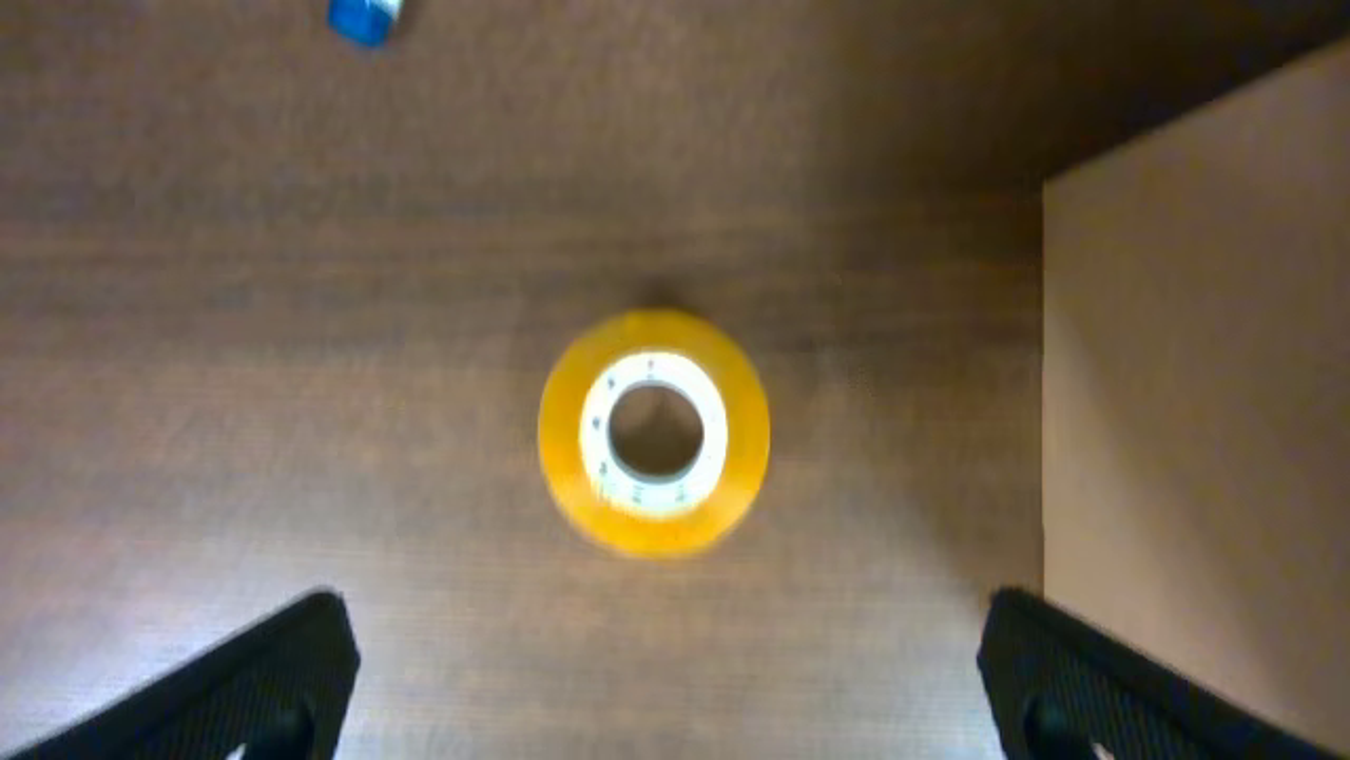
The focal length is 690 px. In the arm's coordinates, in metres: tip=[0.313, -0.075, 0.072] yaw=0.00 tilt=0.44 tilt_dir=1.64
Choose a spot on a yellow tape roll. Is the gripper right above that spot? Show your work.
Yellow tape roll: pixel (648, 516)
Spot straight below the gripper: (681, 522)
Error right in the image ≈ -0.008 m
Error up in the image ≈ 0.002 m
Image right, in the arm's axes = (cos(yaw), sin(yaw)) = (cos(0.00), sin(0.00)) = (1.000, 0.000)
Image up, in the arm's axes = (-sin(yaw), cos(yaw)) = (0.000, 1.000)
Move = error right · image right + error up · image up = -0.008 · (1.000, 0.000) + 0.002 · (0.000, 1.000) = (-0.008, 0.002) m
Goal = tip + move = (0.313, -0.075) + (-0.008, 0.002) = (0.305, -0.073) m
Distance to move = √((-0.008)² + 0.002²) = 0.008 m
Lined up (within 0.02 m)? 0.008 < 0.02, so yes
